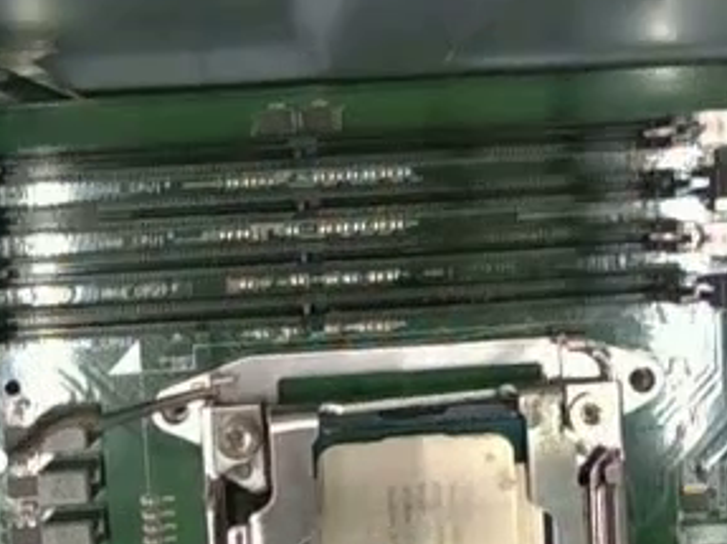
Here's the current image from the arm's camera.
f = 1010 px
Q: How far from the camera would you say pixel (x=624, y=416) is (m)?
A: I'd estimate 0.209 m.
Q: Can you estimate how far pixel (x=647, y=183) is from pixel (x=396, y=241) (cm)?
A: My estimate is 5.2 cm.
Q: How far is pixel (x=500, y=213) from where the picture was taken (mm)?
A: 202 mm, roughly.
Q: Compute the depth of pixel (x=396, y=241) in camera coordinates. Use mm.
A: Depth: 202 mm.
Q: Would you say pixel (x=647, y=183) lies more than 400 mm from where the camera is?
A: No.
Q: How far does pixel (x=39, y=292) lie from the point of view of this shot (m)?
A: 0.198 m.
